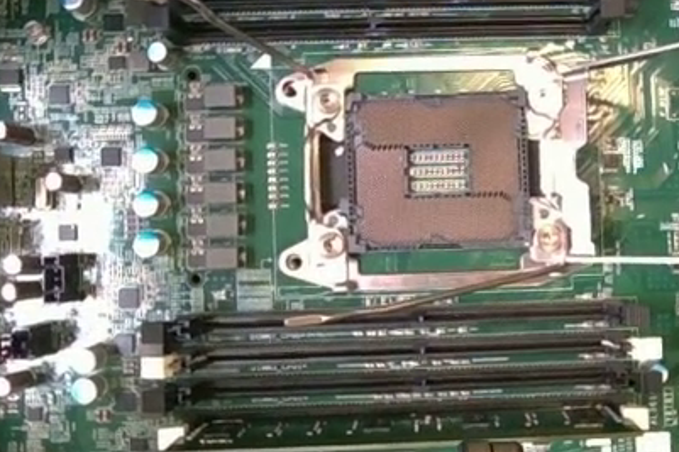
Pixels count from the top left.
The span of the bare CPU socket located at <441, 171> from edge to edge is two inches.
